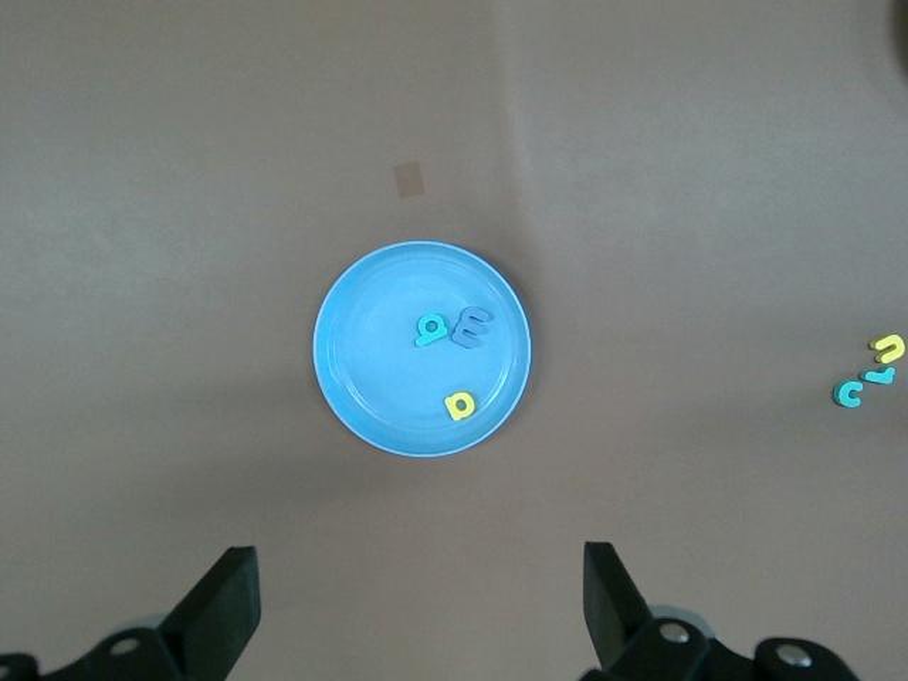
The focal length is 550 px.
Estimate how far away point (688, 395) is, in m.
0.525
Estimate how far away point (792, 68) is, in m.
0.483
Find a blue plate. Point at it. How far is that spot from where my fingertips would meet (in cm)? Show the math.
Where the fingertips would meet: pixel (423, 554), depth ~ 16.4 cm
Blue plate: pixel (395, 390), depth ~ 52.5 cm
Forward = object depth - fingertip depth = 52.5 - 16.4 = 36.1 cm
Right of the fingertips ~ -5.0 cm
Down from the fingertips ~ -2.0 cm
Straight-line distance = sqrt(forward**2 + right**2 + down**2) = sqrt(36.1**2 + (-5.0)**2 + (-2.0)**2) = 36.5 cm
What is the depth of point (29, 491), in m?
0.552
